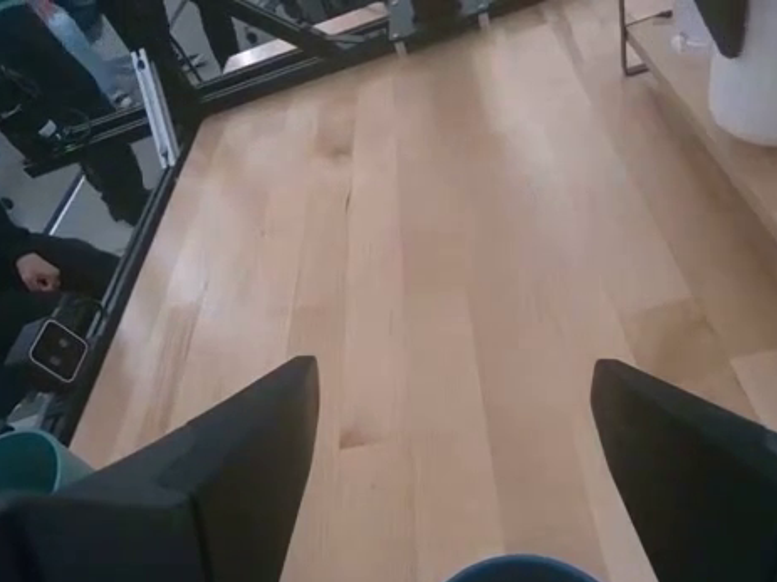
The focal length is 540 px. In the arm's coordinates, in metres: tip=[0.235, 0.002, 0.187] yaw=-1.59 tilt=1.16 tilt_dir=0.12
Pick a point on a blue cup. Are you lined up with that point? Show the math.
Blue cup: at (509, 579)
Going straight down, the gripper lands at: (533, 551)
Error right in the image ≈ -0.011 m
Error up in the image ≈ -0.004 m
Image right, in the arm's axes = (cos(yaw), sin(yaw)) = (cos(-1.59), sin(-1.59)) = (-0.019, -1.000)
Image up, in the arm's axes = (-sin(yaw), cos(yaw)) = (1.000, -0.019)
Move = error right · image right + error up · image up = -0.011 · (-0.019, -1.000) + (-0.004) · (1.000, -0.019) = (-0.004, 0.011) m
Goal = tip + move = (0.235, 0.002) + (-0.004, 0.011) = (0.231, 0.013) m
Distance to move = √((-0.004)² + 0.011²) = 0.012 m
Lined up (within 0.02 m)? 0.012 < 0.02, so yes
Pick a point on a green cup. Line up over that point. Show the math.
Green cup: at (20, 463)
Going straight down, the gripper lands at: (533, 551)
Error right in the image ≈ -0.247 m
Error up in the image ≈ 0.067 m
Image right, in the arm's axes = (cos(yaw), sin(yaw)) = (cos(-1.59), sin(-1.59)) = (-0.019, -1.000)
Image up, in the arm's axes = (-sin(yaw), cos(yaw)) = (1.000, -0.019)
Move = error right · image right + error up · image up = -0.247 · (-0.019, -1.000) + 0.067 · (1.000, -0.019) = (0.072, 0.246) m
Goal = tip + move = (0.235, 0.002) + (0.072, 0.246) = (0.307, 0.248) m
Distance to move = √(0.072² + 0.246²) = 0.256 m
Lined up before moving (within 0.02 m)? 0.256 ≥ 0.02, so no
